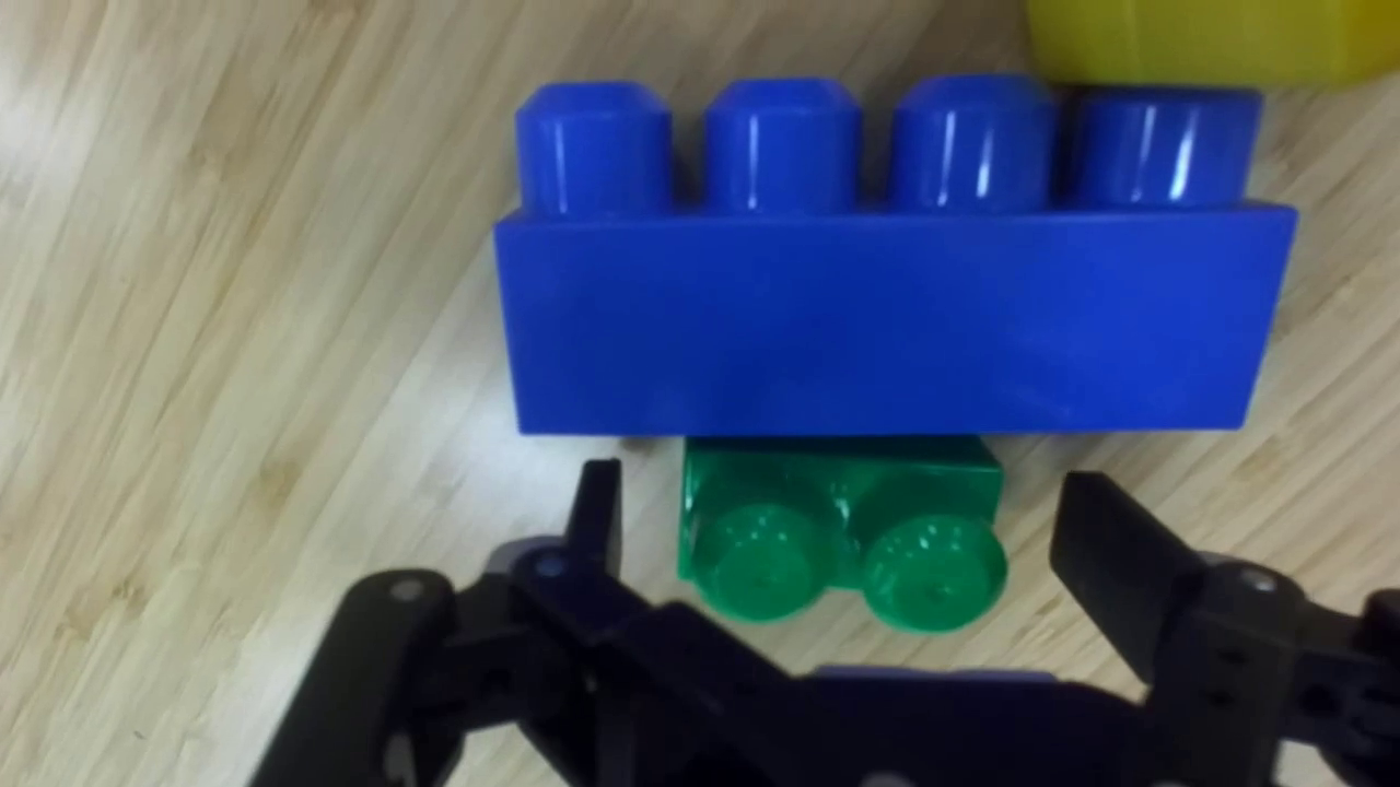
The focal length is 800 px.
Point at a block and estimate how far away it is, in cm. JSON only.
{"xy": [1037, 293], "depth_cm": 12.7}
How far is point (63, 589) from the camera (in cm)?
18.8
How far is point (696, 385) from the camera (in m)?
0.133
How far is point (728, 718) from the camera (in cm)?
8.0
